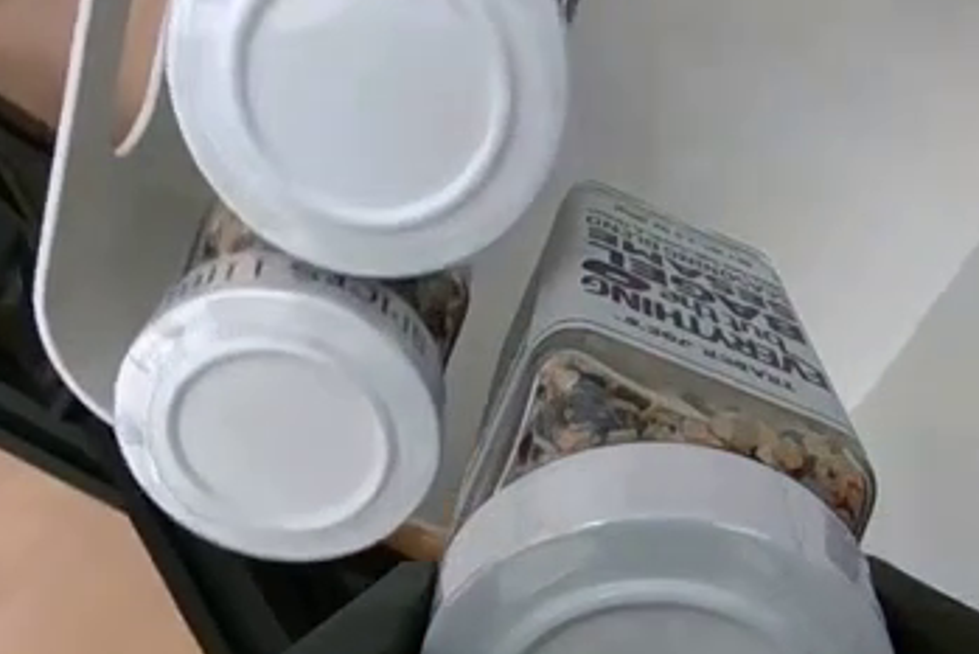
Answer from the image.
Suppose a toy car drives from the white jar lid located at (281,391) straight to the photo's left side. Does it have to cross the middle of the photo?
a) yes
b) no
Answer: b)
To tow the white jar lid further from the centre of the photo, which side of it should the rope be tied to, left or right?
a) right
b) left
Answer: b)
